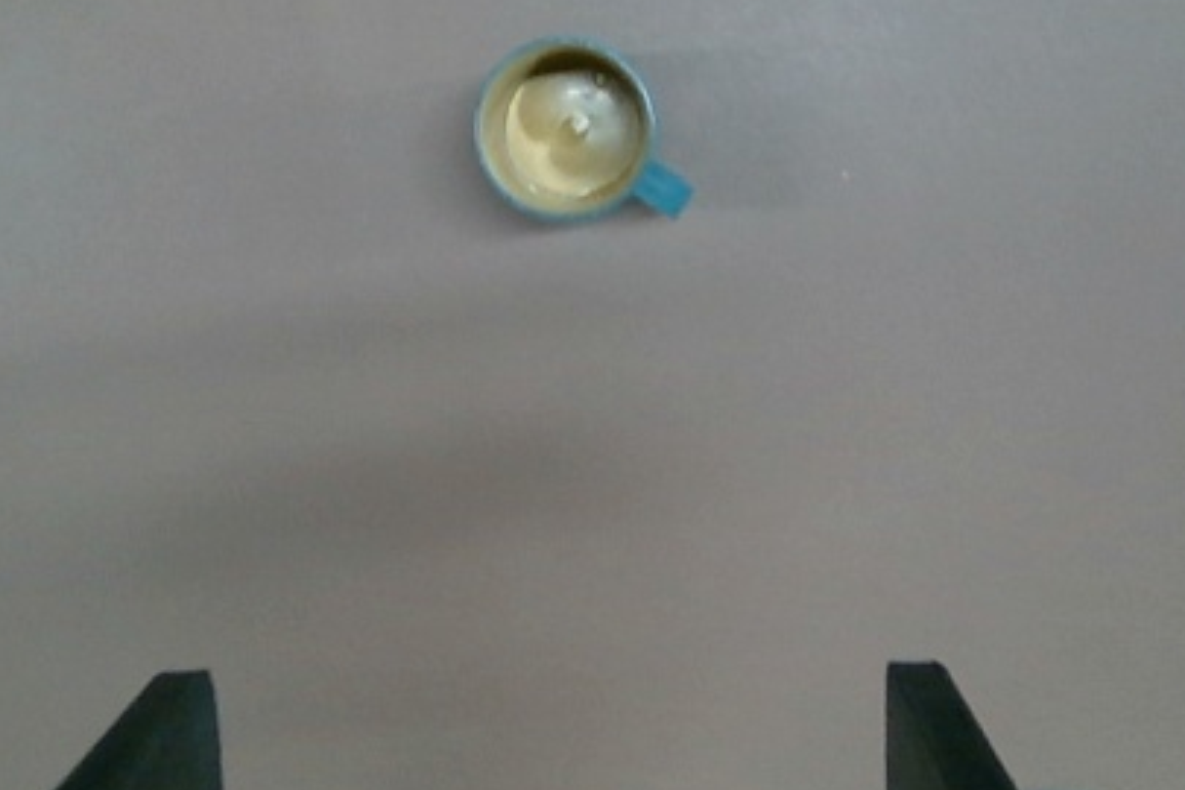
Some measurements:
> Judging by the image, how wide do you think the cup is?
approx. 94 mm
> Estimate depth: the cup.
approx. 605 mm
